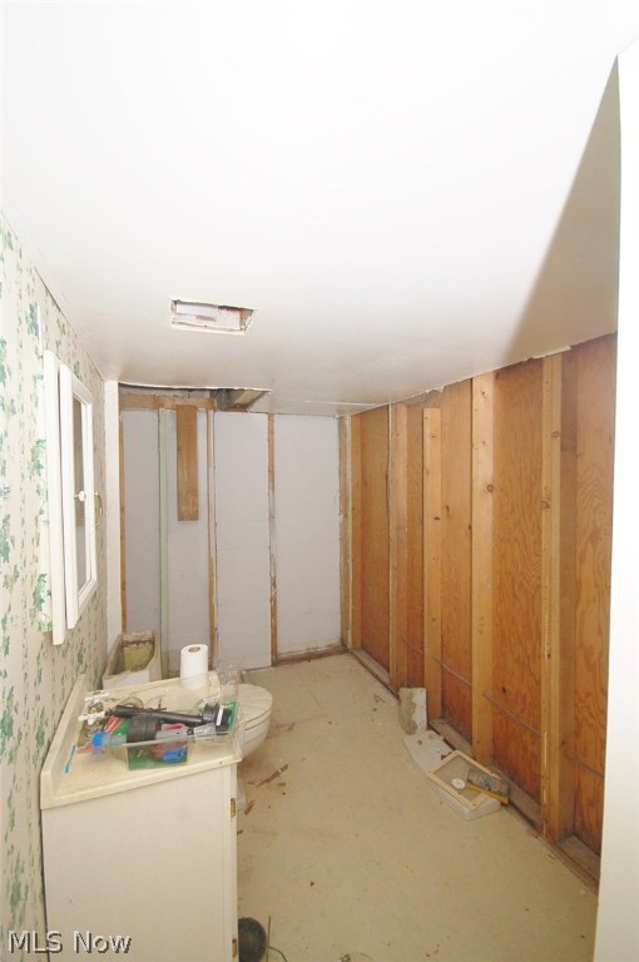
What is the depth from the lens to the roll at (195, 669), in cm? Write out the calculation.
Edges: (194, 644), (194, 690)
Real size across the line of sight ≈ 17.2 cm
Size in the image = 690 - 644 = 46 px
Focal length ≈ 400 px
Distance from the camera = focal length × real size / size in the image = 400 × 17.2 / 46 = 149.6 cm
